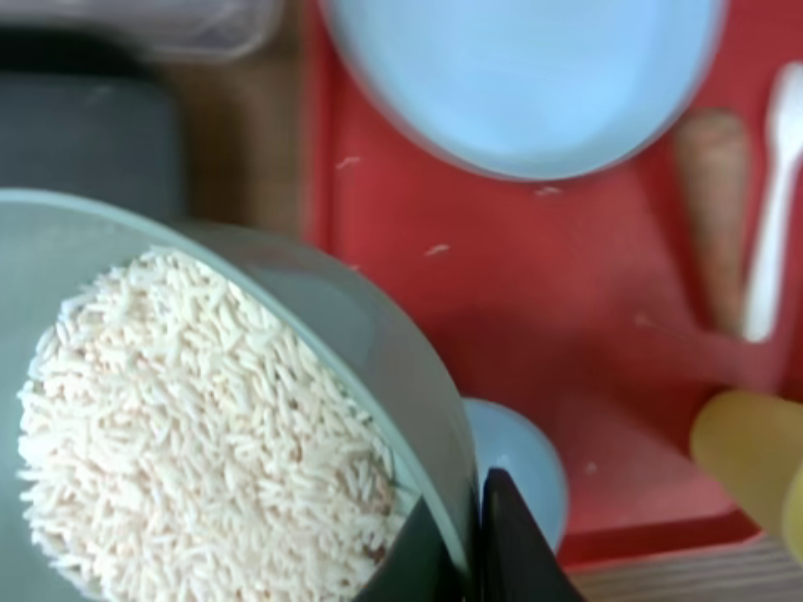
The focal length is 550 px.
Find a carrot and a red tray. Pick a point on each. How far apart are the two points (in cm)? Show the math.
Carrot: at (711, 139), depth: about 25.9 cm
Red tray: at (539, 276), depth: about 28.3 cm
Gap across the image: about 10.3 cm
Depth gap = 28.3 - 25.9 = 2.4 cm
Distance = sqrt(gap across the image^2 + depth gap^2) = sqrt(10.3^2 + 2.4^2) = 10.6 cm
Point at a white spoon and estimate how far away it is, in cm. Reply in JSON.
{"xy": [797, 124], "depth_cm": 29.9}
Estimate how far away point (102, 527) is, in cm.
11.8
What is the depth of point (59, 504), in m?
0.117
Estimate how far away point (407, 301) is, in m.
0.267
